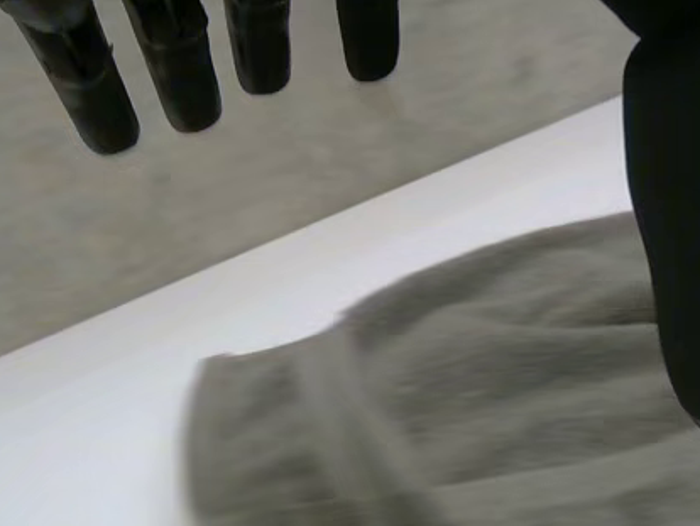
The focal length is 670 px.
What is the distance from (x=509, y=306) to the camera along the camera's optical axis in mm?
350

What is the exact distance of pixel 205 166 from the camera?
68.8 cm

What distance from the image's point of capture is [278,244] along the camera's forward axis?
27.78 inches

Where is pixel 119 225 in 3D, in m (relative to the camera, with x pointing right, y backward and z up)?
(-0.227, -0.674, 0.036)

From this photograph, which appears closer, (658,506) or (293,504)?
(658,506)

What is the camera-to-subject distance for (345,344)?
36.8cm

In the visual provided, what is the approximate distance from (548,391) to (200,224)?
1.628ft

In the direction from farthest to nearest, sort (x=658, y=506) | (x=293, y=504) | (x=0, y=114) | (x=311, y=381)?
(x=0, y=114) → (x=311, y=381) → (x=293, y=504) → (x=658, y=506)

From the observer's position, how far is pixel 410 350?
13.14 inches

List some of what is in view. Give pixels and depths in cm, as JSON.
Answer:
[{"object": "towel", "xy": [523, 479], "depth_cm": 23.3}]

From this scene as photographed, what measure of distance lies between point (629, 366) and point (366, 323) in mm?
152

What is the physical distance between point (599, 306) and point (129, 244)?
0.503 metres

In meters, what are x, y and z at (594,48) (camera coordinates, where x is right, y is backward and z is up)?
(0.292, -0.796, 0.256)

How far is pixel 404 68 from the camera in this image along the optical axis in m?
0.730

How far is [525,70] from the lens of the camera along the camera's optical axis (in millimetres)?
773

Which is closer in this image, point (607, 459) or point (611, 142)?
point (607, 459)

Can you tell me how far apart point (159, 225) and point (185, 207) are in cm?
3.1

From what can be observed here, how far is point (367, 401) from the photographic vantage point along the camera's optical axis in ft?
1.040
